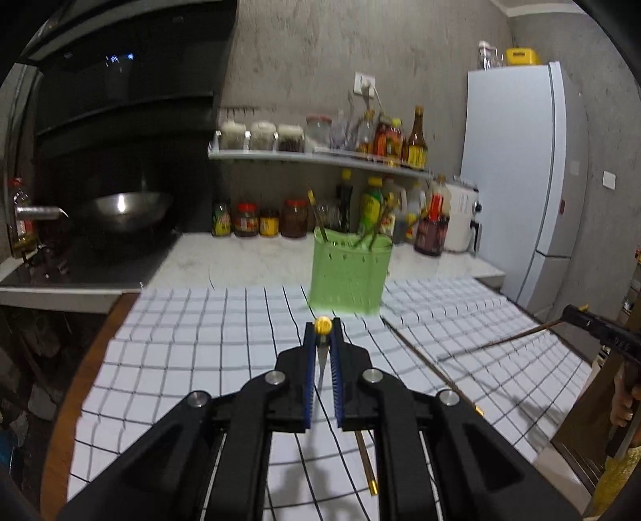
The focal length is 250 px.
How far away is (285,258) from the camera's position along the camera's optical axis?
679 mm

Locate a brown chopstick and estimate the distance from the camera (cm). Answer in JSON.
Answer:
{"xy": [322, 325], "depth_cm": 12.4}

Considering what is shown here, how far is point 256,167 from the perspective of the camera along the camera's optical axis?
30.55 inches

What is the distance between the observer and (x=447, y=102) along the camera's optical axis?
830mm

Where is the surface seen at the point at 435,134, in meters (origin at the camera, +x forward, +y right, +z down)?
(0.892, 0.513, -0.602)

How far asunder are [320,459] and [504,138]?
1176 millimetres

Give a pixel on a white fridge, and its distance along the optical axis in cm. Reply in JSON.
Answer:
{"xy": [517, 168], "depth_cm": 67.8}

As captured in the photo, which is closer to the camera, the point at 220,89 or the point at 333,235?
the point at 333,235

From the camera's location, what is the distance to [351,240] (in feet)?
1.58

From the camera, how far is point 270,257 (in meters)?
0.67

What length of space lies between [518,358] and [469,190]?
70.3 centimetres

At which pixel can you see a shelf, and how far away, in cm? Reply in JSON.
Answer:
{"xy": [320, 158], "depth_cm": 69.5}

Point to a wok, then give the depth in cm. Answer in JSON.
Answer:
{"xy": [123, 209], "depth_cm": 61.3}

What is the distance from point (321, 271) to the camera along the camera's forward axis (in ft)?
1.41

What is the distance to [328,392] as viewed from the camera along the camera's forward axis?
278 mm

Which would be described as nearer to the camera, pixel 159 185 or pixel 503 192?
pixel 159 185

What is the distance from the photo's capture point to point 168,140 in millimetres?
621

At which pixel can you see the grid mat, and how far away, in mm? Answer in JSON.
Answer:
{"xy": [192, 344], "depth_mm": 315}

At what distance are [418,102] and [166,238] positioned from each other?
1.11 meters

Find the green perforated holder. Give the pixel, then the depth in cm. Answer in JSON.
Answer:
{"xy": [348, 276], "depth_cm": 42.9}

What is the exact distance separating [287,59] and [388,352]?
0.94 metres

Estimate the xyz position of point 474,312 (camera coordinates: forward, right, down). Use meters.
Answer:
(0.484, 0.355, 0.097)

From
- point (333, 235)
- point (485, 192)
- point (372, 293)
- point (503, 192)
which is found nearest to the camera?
point (372, 293)
